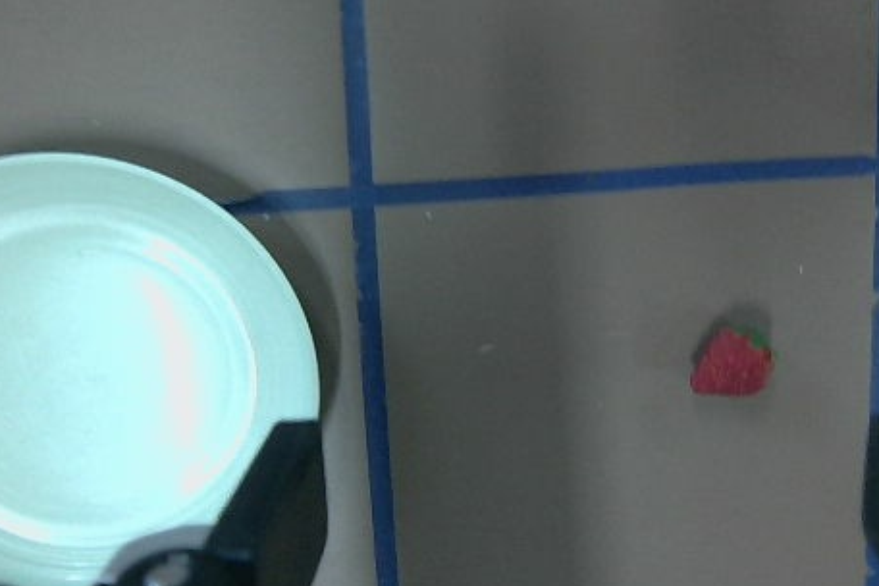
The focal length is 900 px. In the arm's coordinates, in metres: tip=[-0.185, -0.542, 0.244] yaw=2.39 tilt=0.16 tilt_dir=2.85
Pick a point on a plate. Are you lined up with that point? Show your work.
Plate: pixel (103, 344)
Going straight down, the gripper lands at: (486, 239)
Error right in the picture ≈ -0.163 m
Error up in the picture ≈ -0.038 m
Picture right, in the arm's axes = (cos(yaw), sin(yaw)) = (cos(2.39), sin(2.39)) = (-0.731, 0.683)
Picture up, in the arm's axes = (-sin(yaw), cos(yaw)) = (-0.683, -0.731)
Move = error right × picture right + error up × picture up = -0.163 × (-0.731, 0.683) + (-0.038) × (-0.683, -0.731) = (0.145, -0.084) m
Target = tip + move = (-0.185, -0.542) + (0.145, -0.084) = (-0.040, -0.626) m
Distance to move = √(0.145² + (-0.084)²) = 0.168 m
Lined up (within 0.02 m)? 0.168 ≥ 0.02, so no
